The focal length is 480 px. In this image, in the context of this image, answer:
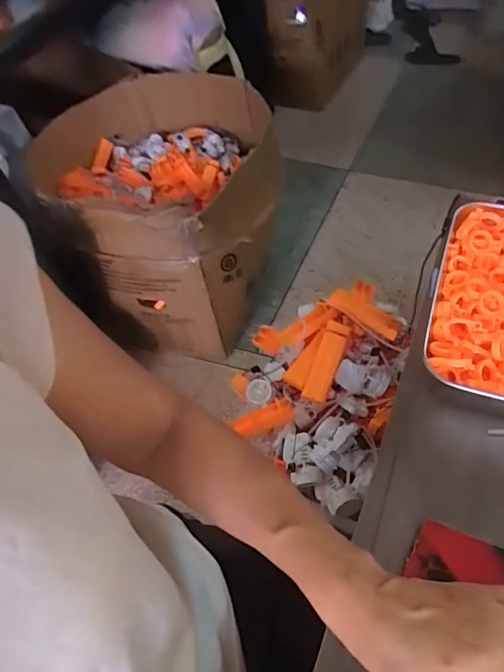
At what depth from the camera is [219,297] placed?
1.32m

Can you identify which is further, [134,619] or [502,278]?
[502,278]

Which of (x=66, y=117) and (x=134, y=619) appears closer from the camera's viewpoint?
(x=134, y=619)

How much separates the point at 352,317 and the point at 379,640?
483 millimetres

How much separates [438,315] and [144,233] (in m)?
0.92

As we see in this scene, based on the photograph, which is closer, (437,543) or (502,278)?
(437,543)

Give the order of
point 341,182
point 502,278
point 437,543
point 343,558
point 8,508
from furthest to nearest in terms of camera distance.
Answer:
point 341,182 > point 502,278 > point 437,543 > point 343,558 > point 8,508

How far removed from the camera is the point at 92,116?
1454 millimetres

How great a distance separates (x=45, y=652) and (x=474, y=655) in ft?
0.65

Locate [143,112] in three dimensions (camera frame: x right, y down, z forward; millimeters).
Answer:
(-259, -585, 1479)

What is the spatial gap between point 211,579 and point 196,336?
39.33 inches

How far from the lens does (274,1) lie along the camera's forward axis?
1.95 m

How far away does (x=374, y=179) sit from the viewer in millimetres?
1938

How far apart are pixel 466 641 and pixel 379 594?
0.05 m

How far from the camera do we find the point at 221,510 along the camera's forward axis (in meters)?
0.33

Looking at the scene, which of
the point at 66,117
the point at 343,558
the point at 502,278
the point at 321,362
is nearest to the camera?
the point at 343,558

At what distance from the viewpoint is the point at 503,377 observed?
1.170 ft

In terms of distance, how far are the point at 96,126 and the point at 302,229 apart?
0.74 meters

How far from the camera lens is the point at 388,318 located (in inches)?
25.82

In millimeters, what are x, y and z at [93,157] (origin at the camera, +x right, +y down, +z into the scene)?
(-403, -472, 1521)

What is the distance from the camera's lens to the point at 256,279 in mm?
1330

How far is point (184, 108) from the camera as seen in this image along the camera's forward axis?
62.61 inches

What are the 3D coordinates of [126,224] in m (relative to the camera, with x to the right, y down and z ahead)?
(-0.262, -0.240, 1.227)
